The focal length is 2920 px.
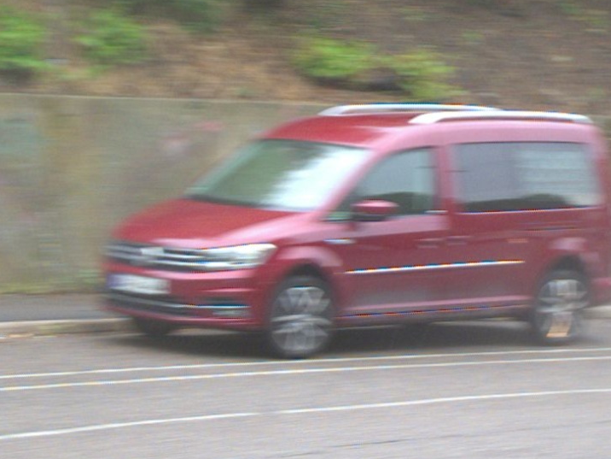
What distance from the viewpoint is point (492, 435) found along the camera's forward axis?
1780cm

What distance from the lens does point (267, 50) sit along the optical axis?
28.0 metres

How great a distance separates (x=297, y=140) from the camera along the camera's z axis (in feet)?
76.3

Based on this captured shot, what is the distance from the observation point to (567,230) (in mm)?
23640

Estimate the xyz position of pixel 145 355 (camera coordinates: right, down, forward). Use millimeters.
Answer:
(-1172, 910, 21378)

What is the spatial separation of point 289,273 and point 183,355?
98 centimetres

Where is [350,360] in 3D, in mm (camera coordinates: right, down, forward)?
(333, 970, 21851)

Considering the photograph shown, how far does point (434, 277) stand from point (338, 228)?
104cm

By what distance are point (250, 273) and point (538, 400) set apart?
8.92 feet

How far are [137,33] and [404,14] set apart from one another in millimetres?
3932

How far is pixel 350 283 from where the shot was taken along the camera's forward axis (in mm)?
22000

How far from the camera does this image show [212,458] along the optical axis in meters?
16.1

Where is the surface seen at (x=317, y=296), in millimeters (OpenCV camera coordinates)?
(94, 491, 21774)

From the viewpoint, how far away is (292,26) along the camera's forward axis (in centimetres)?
2867

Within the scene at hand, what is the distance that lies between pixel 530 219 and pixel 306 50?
18.4 feet

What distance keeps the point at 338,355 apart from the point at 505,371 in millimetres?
1304

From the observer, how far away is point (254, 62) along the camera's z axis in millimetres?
27797

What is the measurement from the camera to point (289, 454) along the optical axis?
16334 mm
